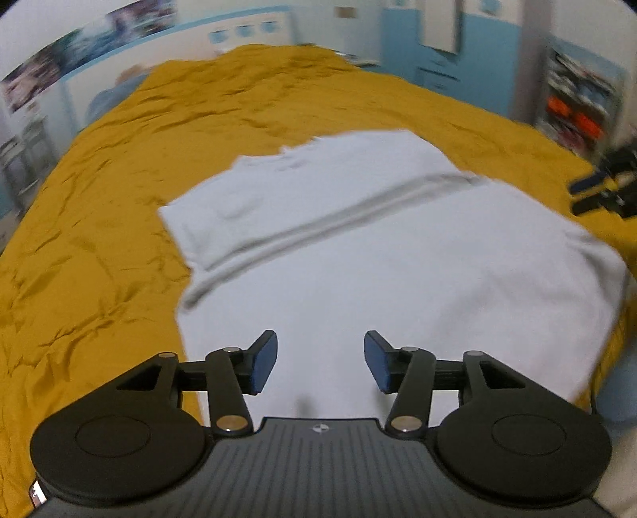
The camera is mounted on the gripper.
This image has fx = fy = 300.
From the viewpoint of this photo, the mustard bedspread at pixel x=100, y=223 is 44.9 cm away.
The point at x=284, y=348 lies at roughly 23.5 cm from the camera.
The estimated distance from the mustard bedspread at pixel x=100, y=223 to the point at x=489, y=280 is 62.4 cm.
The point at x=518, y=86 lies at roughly 115.2 cm from the camera.
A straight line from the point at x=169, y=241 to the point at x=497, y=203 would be 47.8 cm long.
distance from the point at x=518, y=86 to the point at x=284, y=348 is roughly 184.0 cm
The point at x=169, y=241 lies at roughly 39.2 cm from the camera.
